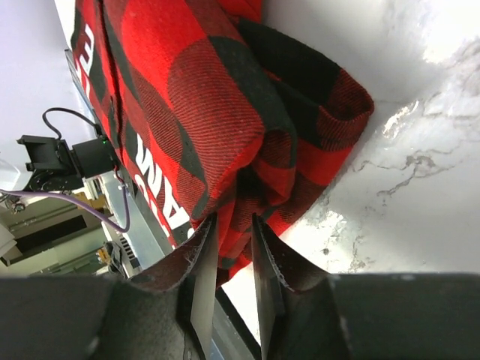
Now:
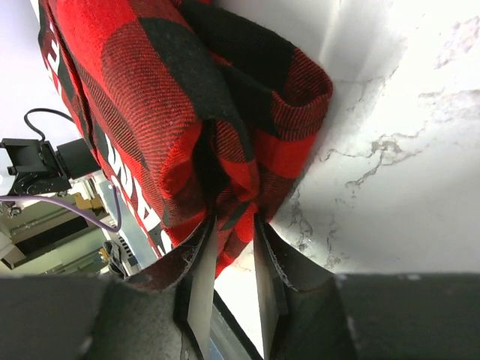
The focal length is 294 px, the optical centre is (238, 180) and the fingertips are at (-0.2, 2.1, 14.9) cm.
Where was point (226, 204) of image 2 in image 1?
[256, 208]
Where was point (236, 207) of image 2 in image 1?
[264, 210]
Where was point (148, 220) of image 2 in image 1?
[175, 218]
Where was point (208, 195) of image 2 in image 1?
[239, 198]
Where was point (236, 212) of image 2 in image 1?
[264, 215]
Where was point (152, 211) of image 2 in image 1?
[181, 210]
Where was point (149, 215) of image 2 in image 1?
[176, 214]
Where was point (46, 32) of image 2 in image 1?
[80, 35]
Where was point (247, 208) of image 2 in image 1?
[274, 211]
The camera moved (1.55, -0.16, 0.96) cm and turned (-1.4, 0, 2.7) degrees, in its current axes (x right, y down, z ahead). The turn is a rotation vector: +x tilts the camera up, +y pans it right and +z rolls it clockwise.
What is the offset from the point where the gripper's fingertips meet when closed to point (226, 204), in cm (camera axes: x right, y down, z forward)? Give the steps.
Same point in image 1: (256, 208)
Lens distortion: small
With the camera's turn undone = (256, 208) rotated by (1.4, 0, -2.7) degrees = (257, 200)
Shift in x = 257 - 226 = 31 px
Pixels from centre = 257 - 238 = 19 px
Depth = (focal length · move right - pixels from centre · move ahead) / shift = (294 · 1.55 - 19 · 0.96) / 31 = (455.7 - 18.24) / 31 = 437.46 / 31 = 14.1 cm
Right of the camera = (x - centre x) · depth / focal length = (226 - 238) · 14.1 / 294 = -0.6 cm
Down from the camera = (y - centre y) · depth / focal length = (204 - 180) · 14.1 / 294 = 1.2 cm
Offset = (right, down, depth) - fingertips = (-0.6, 1.2, 14.1) - (-0.2, 2.1, 14.9) = (-0.4, -0.9, -0.8) cm
Between the fingers? maybe
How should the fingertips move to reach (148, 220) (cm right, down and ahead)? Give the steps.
Same point in image 1: (175, 218)
Lens distortion: small
With the camera's turn undone = (175, 218) rotated by (1.4, 0, -2.7) degrees = (177, 214)
Shift in x = 177 - 148 = 29 px
Pixels from centre = 177 - 238 = -61 px
Depth = (focal length · move right - pixels from centre · move ahead) / shift = (294 · 1.55 - (-61) · 0.96) / 29 = (455.7 - (-58.56)) / 29 = 514.26 / 29 = 17.7 cm
Right of the camera = (x - centre x) · depth / focal length = (148 - 238) · 17.7 / 294 = -5.4 cm
Down from the camera = (y - centre y) · depth / focal length = (220 - 180) · 17.7 / 294 = 2.4 cm
Offset = (right, down, depth) - fingertips = (-5.4, 2.4, 17.7) - (-0.2, 2.1, 14.9) = (-5.2, 0.3, 2.8) cm
Between the fingers? no
